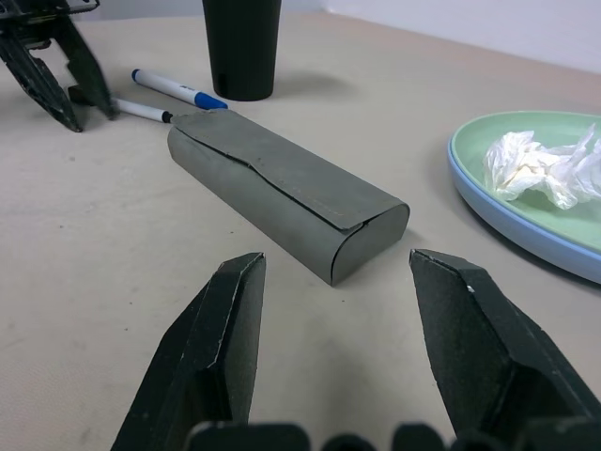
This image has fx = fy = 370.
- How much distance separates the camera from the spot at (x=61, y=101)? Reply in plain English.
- From the look of it, the spot at (x=61, y=101) is 0.223m from the camera.
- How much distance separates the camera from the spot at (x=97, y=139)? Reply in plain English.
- From the look of it, the spot at (x=97, y=139) is 0.225m from the camera.
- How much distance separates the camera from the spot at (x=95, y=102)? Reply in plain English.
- From the look of it, the spot at (x=95, y=102) is 0.247m from the camera.
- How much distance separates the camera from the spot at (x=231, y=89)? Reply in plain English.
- From the look of it, the spot at (x=231, y=89) is 0.290m from the camera.
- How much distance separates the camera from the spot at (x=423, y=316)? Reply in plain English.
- From the look of it, the spot at (x=423, y=316) is 0.096m from the camera.
